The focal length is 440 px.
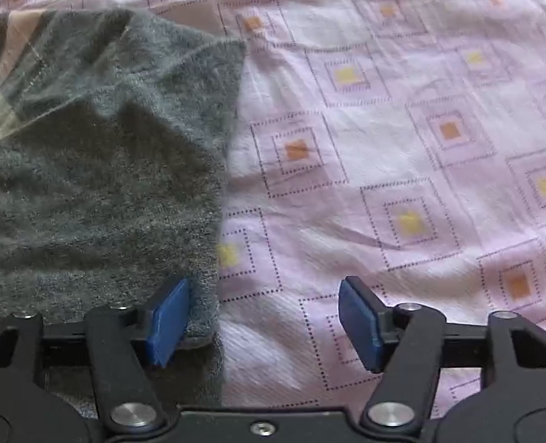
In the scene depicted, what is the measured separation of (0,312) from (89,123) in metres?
0.098

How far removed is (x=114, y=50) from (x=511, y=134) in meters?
0.220

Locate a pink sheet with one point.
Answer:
(464,65)

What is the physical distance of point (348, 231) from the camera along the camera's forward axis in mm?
186

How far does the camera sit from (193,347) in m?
0.162

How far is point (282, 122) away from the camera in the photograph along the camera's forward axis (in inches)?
8.10

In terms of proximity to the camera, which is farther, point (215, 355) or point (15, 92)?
point (15, 92)

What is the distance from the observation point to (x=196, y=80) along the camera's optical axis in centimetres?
19.7

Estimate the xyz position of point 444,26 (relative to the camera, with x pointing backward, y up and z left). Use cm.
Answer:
(-22.9, 11.5, -10.3)

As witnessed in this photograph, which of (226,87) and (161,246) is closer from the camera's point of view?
(161,246)

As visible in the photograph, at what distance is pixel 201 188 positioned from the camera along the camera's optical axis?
179 mm

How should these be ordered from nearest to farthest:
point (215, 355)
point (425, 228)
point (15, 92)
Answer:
point (215, 355)
point (425, 228)
point (15, 92)

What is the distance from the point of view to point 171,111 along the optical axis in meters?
0.190

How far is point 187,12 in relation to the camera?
231 millimetres

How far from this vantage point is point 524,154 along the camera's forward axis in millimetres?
199

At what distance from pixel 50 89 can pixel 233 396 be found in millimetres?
185

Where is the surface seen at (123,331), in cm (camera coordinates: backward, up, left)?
(-8.8, -2.4, 3.2)
